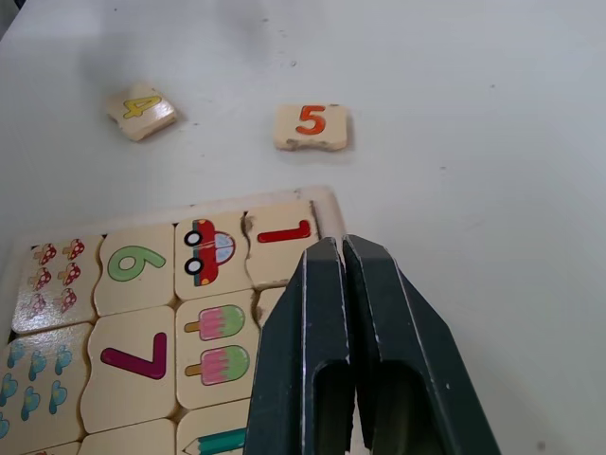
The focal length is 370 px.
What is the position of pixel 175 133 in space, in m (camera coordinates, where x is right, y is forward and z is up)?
(-0.063, 0.186, 0.047)

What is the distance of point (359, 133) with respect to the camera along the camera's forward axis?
0.18m

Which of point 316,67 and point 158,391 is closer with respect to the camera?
point 158,391

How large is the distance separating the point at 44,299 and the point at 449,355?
0.453 ft

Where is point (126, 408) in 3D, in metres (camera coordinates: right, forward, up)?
(-0.053, 0.112, -0.055)

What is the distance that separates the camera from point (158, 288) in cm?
13.4

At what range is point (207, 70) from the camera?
21.3cm

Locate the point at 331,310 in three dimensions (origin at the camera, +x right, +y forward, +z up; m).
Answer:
(0.005, 0.067, -0.015)

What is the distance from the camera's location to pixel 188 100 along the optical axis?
0.654ft

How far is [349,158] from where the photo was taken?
0.569 feet

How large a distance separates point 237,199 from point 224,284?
4.2cm

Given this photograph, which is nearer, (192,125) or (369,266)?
(369,266)

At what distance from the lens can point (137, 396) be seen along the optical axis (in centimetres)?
11.4

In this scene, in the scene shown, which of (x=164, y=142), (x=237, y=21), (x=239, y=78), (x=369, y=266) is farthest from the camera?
(x=237, y=21)

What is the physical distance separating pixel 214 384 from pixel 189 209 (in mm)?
72

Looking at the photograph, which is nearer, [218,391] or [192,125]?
[218,391]

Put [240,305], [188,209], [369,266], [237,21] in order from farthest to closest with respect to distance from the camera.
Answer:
1. [237,21]
2. [188,209]
3. [240,305]
4. [369,266]

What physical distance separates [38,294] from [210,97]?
4.88 inches

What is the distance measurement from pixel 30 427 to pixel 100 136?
131 mm

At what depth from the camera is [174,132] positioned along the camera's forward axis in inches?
7.33

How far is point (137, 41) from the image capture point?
23.2 cm

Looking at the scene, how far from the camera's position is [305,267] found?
3.11 inches
